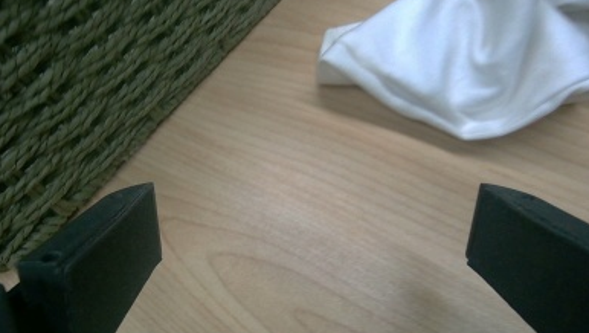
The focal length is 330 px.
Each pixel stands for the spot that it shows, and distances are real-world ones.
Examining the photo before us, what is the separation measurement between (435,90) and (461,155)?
3.1 centimetres

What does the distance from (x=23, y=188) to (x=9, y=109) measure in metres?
0.030

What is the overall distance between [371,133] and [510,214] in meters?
0.083

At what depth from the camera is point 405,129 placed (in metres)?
0.155

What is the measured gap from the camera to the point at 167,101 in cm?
15.9

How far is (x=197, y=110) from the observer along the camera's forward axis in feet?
0.551

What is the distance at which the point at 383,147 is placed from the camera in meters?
0.151

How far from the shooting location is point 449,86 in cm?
14.1

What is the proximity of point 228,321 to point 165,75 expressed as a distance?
0.110 metres

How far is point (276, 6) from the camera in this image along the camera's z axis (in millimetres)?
204

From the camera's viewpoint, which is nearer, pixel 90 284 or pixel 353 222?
pixel 90 284

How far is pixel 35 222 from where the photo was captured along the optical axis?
0.412ft

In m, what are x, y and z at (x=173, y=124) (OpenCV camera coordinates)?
(-0.061, -0.021, 0.165)

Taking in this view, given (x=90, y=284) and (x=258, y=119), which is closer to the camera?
(x=90, y=284)

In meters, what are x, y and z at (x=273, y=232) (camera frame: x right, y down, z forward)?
(-0.009, 0.027, 0.135)

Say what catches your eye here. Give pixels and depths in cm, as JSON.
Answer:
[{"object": "basket", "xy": [58, 89], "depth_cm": 11.5}, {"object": "cloth", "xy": [470, 58], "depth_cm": 13.9}]

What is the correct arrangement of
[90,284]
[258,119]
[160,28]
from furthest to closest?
[258,119]
[160,28]
[90,284]

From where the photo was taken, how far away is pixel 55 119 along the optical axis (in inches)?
4.60
